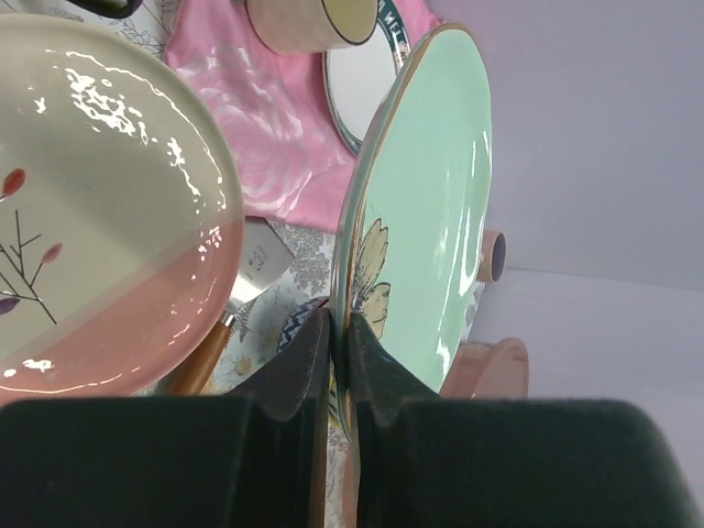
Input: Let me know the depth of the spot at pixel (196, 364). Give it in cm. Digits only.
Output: 35.2
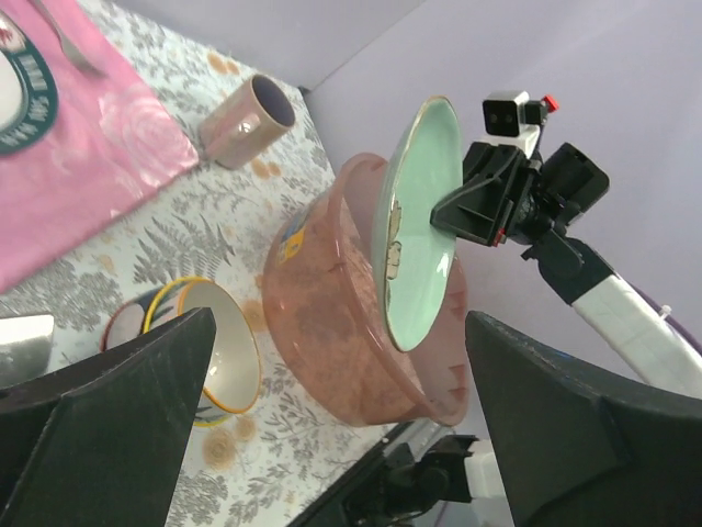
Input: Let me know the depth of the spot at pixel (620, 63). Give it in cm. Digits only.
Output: 68.6
